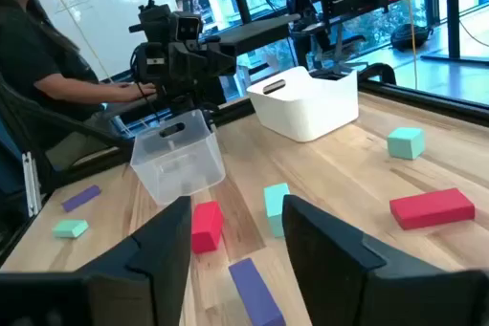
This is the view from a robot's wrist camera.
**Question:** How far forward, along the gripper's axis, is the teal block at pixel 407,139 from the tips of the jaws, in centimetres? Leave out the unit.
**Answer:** 26.5

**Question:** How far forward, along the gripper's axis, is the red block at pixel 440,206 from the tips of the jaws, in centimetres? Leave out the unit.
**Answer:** 15.6

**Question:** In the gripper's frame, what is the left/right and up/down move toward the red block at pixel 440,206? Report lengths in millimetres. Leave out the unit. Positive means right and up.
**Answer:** [203, -90]

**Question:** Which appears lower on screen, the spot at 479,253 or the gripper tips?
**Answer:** the spot at 479,253

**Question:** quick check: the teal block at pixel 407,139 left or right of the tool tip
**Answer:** right

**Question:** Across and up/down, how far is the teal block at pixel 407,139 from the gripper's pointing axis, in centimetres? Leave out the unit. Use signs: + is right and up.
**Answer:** [22.9, -5.9]

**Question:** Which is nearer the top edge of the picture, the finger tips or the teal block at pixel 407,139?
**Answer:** the teal block at pixel 407,139

